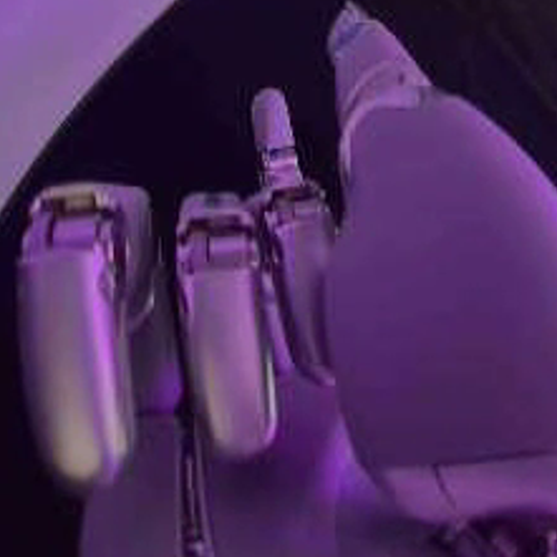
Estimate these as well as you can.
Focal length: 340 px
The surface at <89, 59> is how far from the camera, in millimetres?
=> Somewhere near 180 millimetres.
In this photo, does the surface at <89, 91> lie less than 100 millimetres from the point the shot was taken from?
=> No
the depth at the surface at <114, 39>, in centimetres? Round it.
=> Roughly 19 centimetres from the viewpoint.
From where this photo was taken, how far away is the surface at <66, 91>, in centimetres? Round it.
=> 18 centimetres or so.
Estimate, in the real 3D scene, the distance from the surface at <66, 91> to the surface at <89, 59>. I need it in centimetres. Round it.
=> Close to 2 centimetres.
